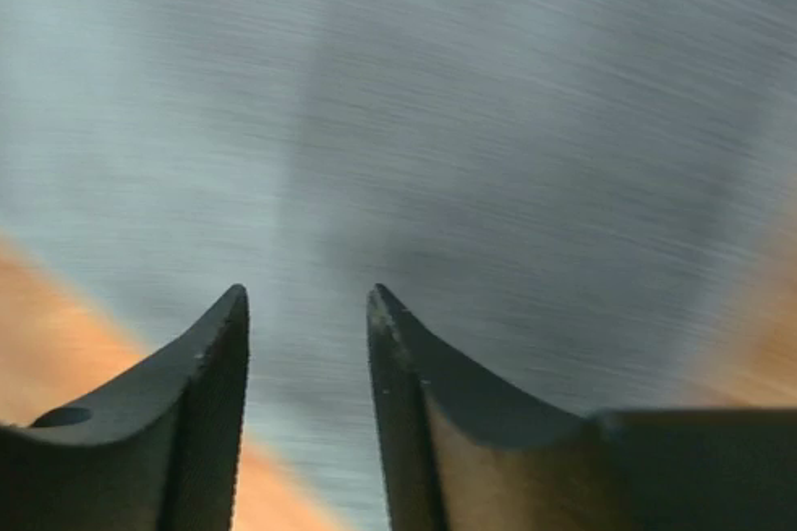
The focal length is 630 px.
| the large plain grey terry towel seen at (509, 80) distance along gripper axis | 0.05 meters. |
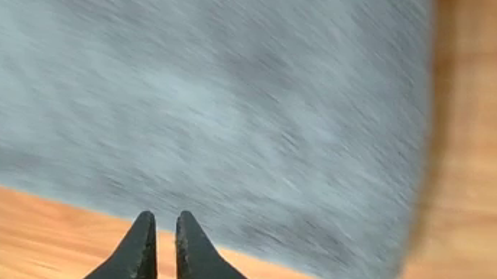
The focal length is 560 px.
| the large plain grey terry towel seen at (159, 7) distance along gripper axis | 0.11 meters. |
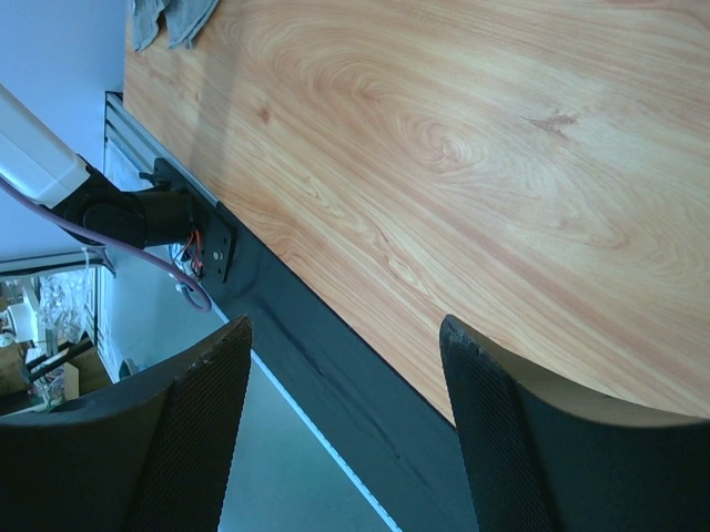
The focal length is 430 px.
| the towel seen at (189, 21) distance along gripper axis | 0.39 meters. |
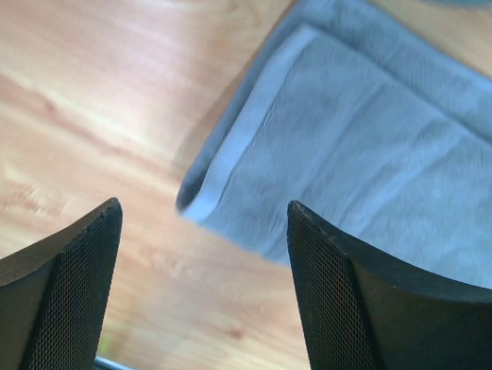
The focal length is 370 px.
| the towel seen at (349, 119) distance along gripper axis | 0.10 meters. |
